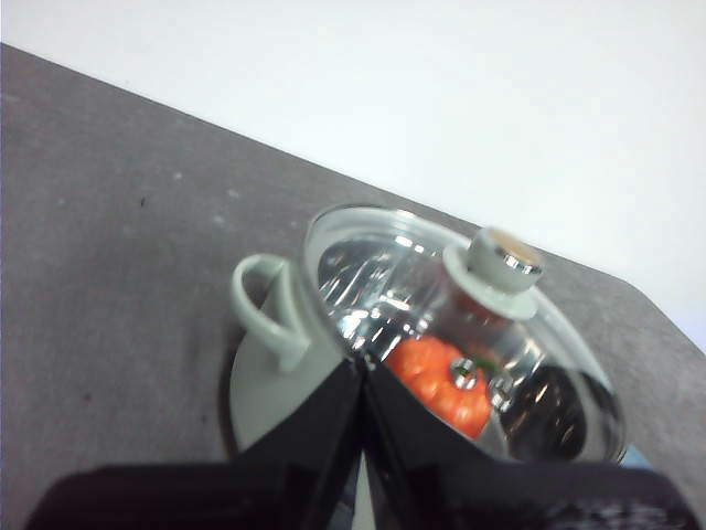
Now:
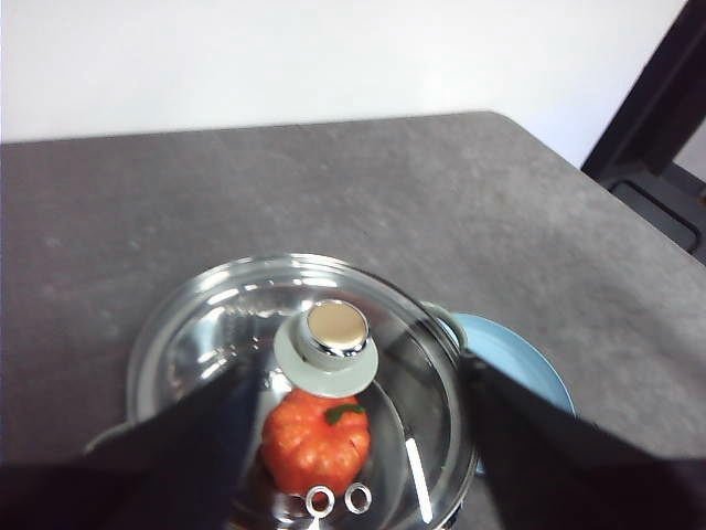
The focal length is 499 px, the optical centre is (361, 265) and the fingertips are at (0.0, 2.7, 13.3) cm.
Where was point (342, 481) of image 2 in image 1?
[457, 426]
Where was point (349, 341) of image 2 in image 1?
[522, 257]
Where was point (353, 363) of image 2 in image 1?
[514, 292]
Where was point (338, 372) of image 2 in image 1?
[496, 294]
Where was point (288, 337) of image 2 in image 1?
[454, 253]
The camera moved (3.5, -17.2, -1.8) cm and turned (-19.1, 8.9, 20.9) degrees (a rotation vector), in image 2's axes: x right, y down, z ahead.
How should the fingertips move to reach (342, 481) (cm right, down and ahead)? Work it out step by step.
In image 1: (457, 426)
Lens distortion: small
With the camera's turn undone = (457, 426) rotated by (19.1, -8.9, -20.9) degrees = (396, 228)
Shift in y = 228 - 481 = -253 px
Pixels from centre = 228 - 265 = -37 px
Depth = (focal length * move down - pixels from centre * move ahead) / shift = (499 * (-17.2) - (-37) * (-1.8)) / (-253) = (-8582.8 - 66.6) / (-253) = -8649.4 / (-253) = 34.2 cm
Right of the camera = (x - centre x) * depth / focal length = (342 - 361) * 34.2 / 499 = -1.3 cm
Down from the camera = (y - centre y) * depth / focal length = (481 - 265) * 34.2 / 499 = 14.8 cm
Offset = (right, down, depth) - fingertips = (-1.3, 14.8, 34.2) - (0.0, 2.7, 13.3) = (-1.3, 12.1, 20.9) cm
Between the fingers? no
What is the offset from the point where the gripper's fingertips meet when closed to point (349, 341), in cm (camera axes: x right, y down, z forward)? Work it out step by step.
In image 1: (522, 257)
Lens distortion: small
With the camera's turn undone = (522, 257) rotated by (19.1, -8.9, -20.9) degrees = (405, 43)
Shift in y = 43 - 341 = -298 px
Pixels from centre = 43 - 265 = -222 px
Depth = (focal length * move down - pixels from centre * move ahead) / shift = (499 * (-17.2) - (-222) * (-1.8)) / (-298) = (-8582.8 - 399.6) / (-298) = -8982.4 / (-298) = 30.1 cm
Right of the camera = (x - centre x) * depth / focal length = (349 - 361) * 30.1 / 499 = -0.7 cm
Down from the camera = (y - centre y) * depth / focal length = (341 - 265) * 30.1 / 499 = 4.6 cm
Offset = (right, down, depth) - fingertips = (-0.7, 4.6, 30.1) - (0.0, 2.7, 13.3) = (-0.7, 1.9, 16.8) cm
Between the fingers? no
